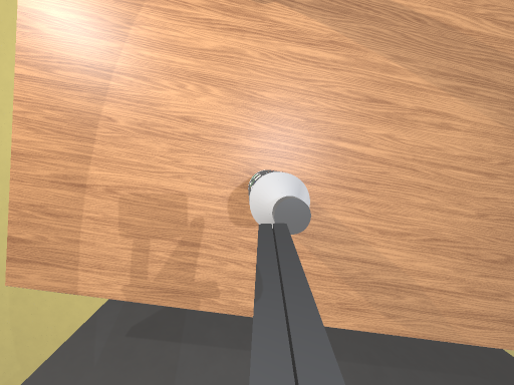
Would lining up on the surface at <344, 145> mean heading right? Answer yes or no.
Yes

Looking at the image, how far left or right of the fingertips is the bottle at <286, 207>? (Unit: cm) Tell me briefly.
2.0 centimeters right, roughly.

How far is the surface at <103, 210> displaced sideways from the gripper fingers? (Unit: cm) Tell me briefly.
About 26.3 centimeters left.

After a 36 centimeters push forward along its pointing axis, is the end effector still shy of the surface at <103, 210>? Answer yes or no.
No

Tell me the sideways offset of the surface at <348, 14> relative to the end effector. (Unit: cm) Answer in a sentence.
It's 16.0 centimeters right.

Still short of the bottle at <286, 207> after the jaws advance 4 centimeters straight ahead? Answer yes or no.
Yes

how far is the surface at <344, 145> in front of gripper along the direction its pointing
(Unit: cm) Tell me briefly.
About 28.5 centimeters, forward only.

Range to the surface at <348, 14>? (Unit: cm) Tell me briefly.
Roughly 34.8 centimeters.

